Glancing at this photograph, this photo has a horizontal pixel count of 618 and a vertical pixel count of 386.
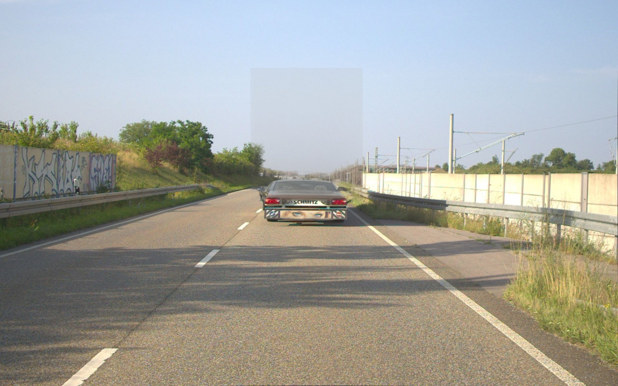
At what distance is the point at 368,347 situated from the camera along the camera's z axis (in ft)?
30.8

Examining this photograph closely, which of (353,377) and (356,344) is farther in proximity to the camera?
(356,344)

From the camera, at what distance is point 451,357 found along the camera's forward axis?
8873 millimetres

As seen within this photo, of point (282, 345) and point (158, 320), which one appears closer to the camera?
point (282, 345)

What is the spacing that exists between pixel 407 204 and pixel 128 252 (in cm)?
2195

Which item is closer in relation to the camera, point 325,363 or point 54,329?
point 325,363

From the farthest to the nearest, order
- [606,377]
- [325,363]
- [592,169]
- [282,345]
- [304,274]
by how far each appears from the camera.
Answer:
[592,169]
[304,274]
[282,345]
[325,363]
[606,377]

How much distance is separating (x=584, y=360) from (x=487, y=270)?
758cm

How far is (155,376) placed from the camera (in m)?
8.10

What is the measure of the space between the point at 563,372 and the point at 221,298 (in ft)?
17.4

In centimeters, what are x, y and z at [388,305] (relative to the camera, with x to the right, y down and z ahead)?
(90, 129, 1225)

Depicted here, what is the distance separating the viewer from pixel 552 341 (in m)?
9.82

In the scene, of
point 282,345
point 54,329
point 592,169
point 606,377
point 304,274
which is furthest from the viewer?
point 592,169

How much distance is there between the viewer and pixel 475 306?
1222 centimetres

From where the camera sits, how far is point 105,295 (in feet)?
43.0

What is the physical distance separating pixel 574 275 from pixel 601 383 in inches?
174

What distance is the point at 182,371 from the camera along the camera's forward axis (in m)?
8.31

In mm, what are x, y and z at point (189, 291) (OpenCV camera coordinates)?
(-1437, 1246, 13516)

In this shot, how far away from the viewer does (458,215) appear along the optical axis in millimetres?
31699

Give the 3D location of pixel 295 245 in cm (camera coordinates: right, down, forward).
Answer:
(-21, 110, 2163)

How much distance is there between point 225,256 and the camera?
61.4 ft

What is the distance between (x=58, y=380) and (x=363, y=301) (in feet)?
17.5

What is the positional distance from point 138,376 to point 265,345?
5.54ft
